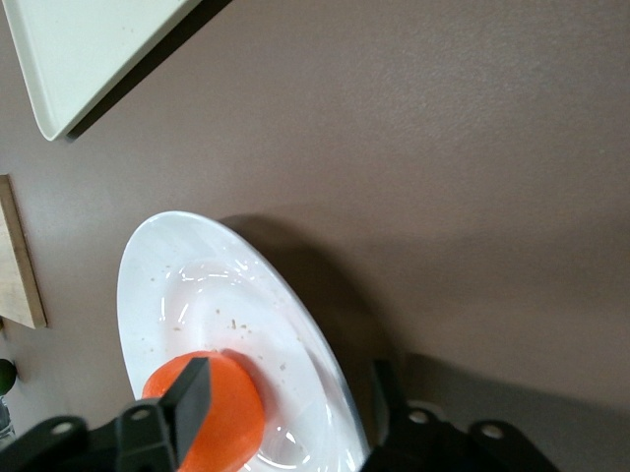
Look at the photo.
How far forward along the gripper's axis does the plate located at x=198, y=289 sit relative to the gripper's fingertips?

about 8.7 cm

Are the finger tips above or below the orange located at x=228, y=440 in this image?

above

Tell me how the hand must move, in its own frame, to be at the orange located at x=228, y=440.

3.5 cm to the left, 5.0 cm down, 2.8 cm forward

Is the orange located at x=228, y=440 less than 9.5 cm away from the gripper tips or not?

yes

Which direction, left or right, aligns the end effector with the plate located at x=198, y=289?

left

